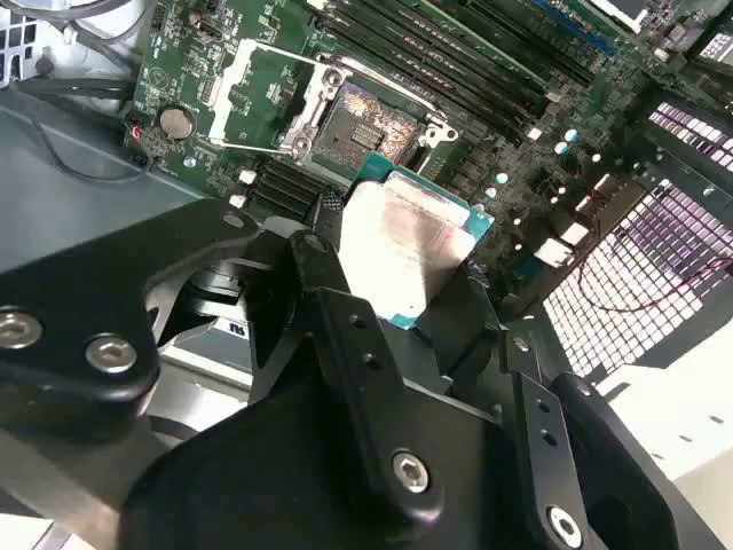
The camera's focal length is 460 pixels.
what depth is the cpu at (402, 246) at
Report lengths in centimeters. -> It's 14 cm away.
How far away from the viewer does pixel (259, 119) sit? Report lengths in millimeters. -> 294 mm from the camera.
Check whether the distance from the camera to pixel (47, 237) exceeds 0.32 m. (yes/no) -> no
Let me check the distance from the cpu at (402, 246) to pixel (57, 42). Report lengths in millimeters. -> Around 288 mm.
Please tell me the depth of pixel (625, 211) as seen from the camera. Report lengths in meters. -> 0.29 m.
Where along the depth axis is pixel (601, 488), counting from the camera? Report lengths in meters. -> I'd estimate 0.09 m.
